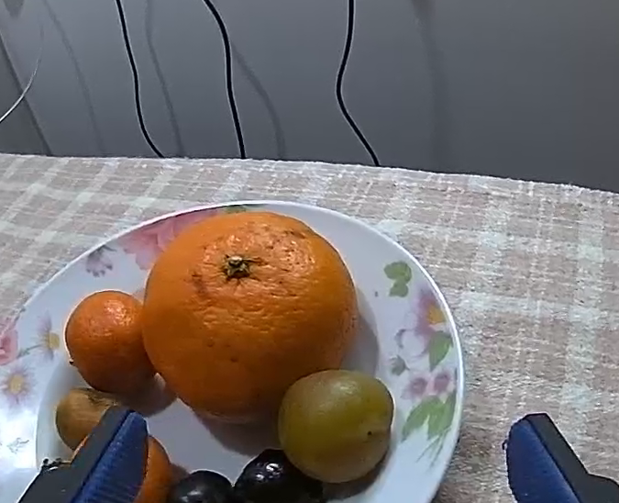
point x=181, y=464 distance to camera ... 18 cm
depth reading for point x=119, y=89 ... 56 cm
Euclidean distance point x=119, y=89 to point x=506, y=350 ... 50 cm
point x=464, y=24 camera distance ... 40 cm
